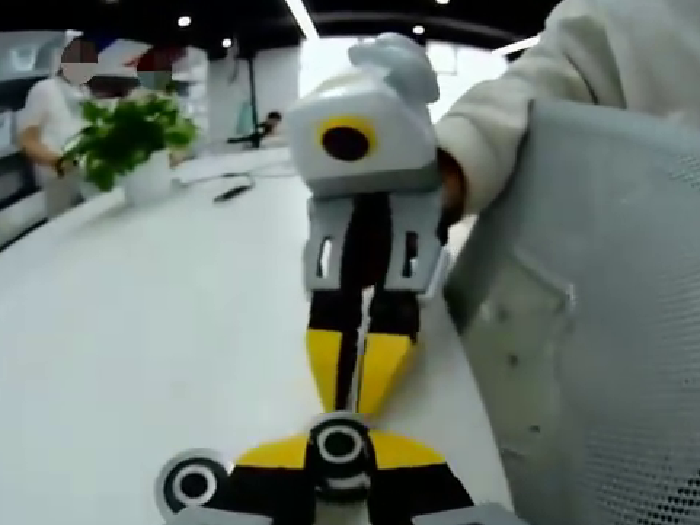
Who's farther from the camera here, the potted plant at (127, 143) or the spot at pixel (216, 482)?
the potted plant at (127, 143)
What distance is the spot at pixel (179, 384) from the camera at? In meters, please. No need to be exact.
0.16m
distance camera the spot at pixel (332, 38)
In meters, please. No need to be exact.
4.03m
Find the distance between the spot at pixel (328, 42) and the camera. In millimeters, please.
4053mm
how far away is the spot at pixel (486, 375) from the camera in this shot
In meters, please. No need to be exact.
0.22m
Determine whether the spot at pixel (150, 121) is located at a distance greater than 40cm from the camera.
yep
